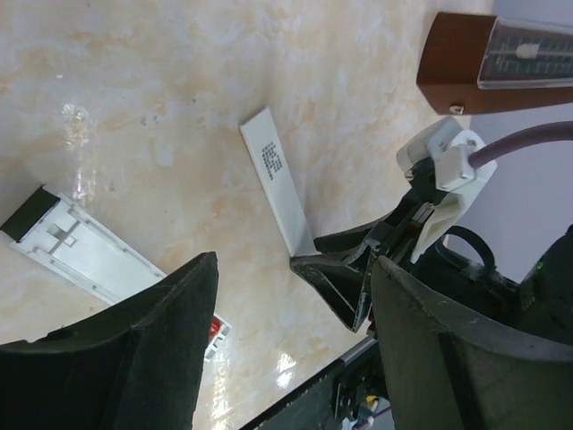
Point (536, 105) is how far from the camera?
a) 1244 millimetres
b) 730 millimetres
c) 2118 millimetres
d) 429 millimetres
d
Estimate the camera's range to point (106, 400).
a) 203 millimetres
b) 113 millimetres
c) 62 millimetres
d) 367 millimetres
c
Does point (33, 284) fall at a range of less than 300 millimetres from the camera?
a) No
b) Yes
b
